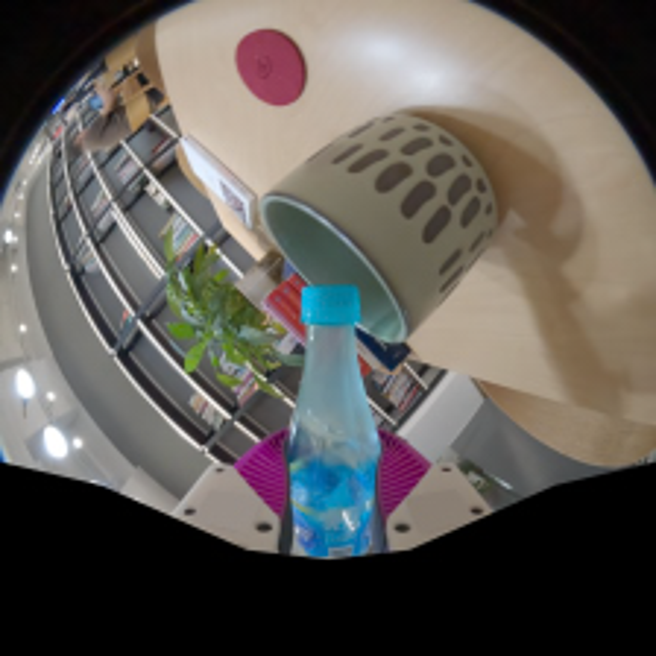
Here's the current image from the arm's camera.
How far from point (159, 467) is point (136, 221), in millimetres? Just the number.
2430
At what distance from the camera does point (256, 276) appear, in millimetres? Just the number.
609
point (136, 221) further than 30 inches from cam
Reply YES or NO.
YES
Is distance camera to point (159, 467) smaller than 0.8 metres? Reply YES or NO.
NO
